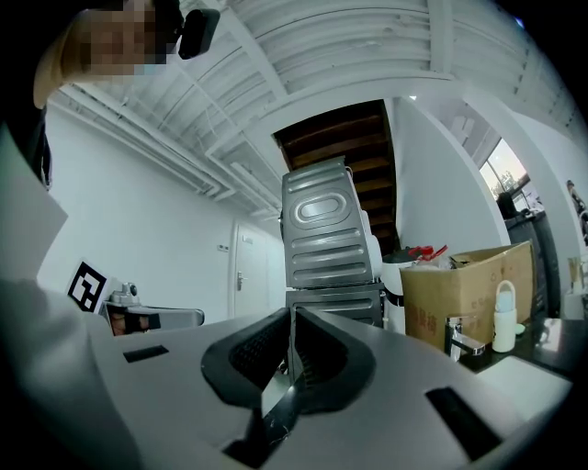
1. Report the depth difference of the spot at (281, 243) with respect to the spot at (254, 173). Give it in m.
1.80m
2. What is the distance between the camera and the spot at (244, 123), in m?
1.06m
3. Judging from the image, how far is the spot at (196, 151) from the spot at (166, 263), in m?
1.51m
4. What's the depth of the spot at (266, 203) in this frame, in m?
2.37m
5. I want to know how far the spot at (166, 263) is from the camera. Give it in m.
1.28m
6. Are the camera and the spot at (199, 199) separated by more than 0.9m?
yes
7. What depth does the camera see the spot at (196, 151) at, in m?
1.46m
